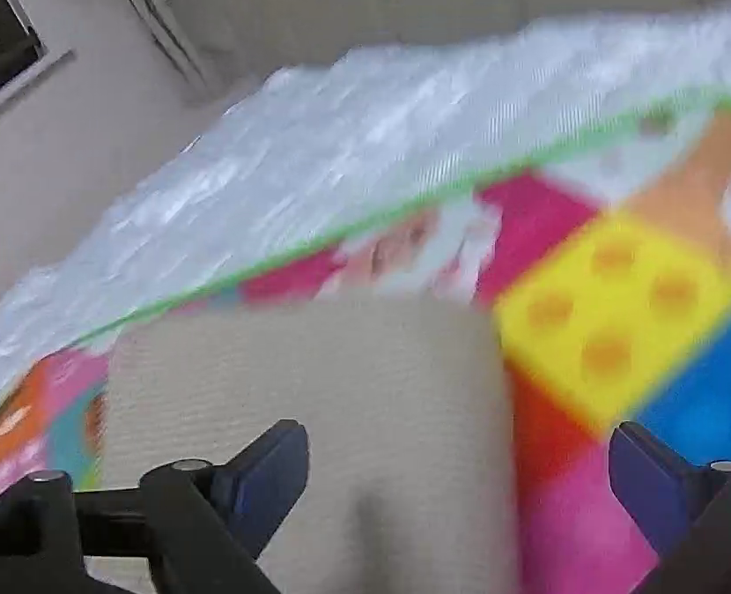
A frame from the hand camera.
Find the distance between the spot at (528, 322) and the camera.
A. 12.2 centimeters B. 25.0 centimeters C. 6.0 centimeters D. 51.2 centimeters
B
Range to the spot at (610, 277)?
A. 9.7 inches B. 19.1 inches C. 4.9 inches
A
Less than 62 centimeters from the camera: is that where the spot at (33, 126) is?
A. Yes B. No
B
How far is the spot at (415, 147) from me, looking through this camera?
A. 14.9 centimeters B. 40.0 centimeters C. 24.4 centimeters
B
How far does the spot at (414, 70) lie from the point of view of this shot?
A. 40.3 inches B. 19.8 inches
B
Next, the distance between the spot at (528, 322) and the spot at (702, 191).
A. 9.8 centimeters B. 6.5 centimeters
A
